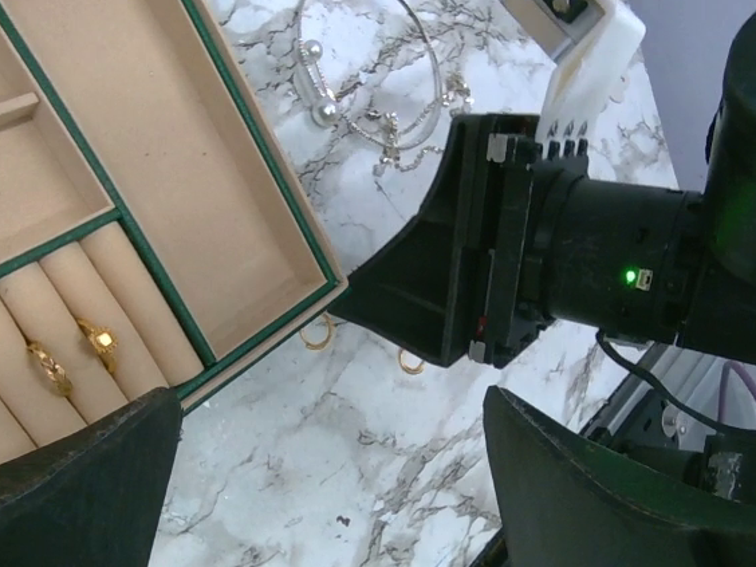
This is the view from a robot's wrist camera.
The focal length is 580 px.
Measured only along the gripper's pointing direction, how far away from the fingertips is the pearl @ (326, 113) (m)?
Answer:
~0.212 meters
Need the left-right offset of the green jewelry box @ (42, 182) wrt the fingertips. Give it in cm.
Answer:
left: 10.1 centimeters
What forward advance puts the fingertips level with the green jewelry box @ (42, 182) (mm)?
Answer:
~86 millimeters
